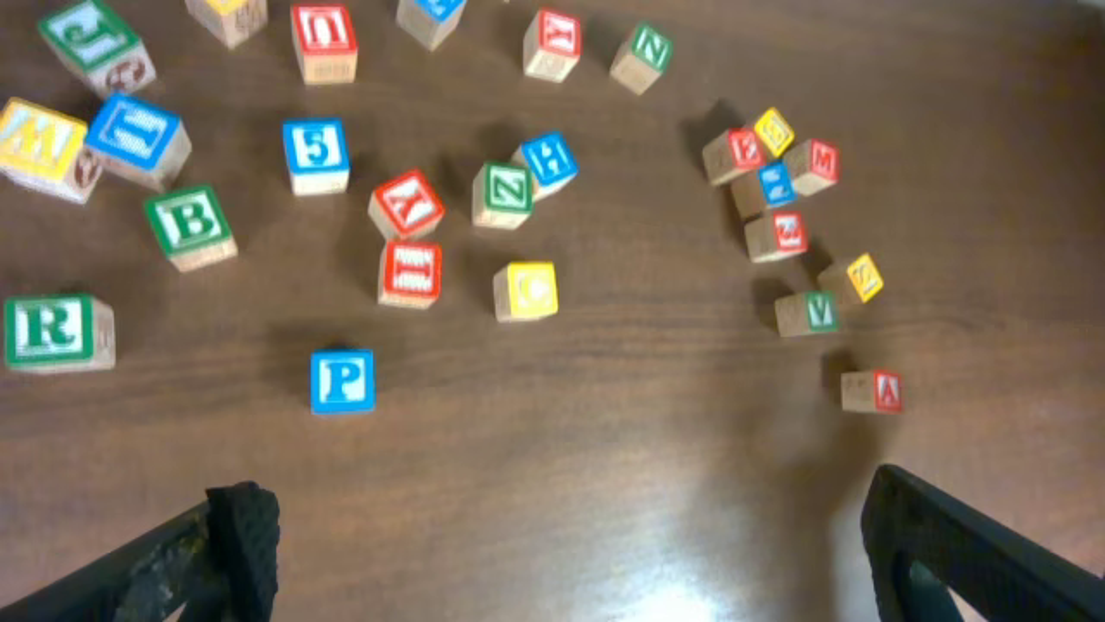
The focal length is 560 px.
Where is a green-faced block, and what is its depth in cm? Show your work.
Location: (653, 49)
Edge pixels: (634, 34), (669, 59)
Size in the image = √((669 − 634)² + (59 − 34)²) = 43 px
True size ≈ 3.1 cm
Depth = focal length × true size ÷ size in the image = 560 × 3.1 ÷ 43 = 40.4 cm
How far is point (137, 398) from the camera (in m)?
0.28
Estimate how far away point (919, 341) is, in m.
0.51
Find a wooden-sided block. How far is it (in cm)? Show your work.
Location: (404, 206)
Edge pixels: (388, 183), (422, 235)
Size in the image = √((422 − 388)² + (235 − 183)²) = 62 px
True size ≈ 3.4 cm
Depth = focal length × true size ÷ size in the image = 560 × 3.4 ÷ 62 = 30.7 cm
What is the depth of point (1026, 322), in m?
0.58
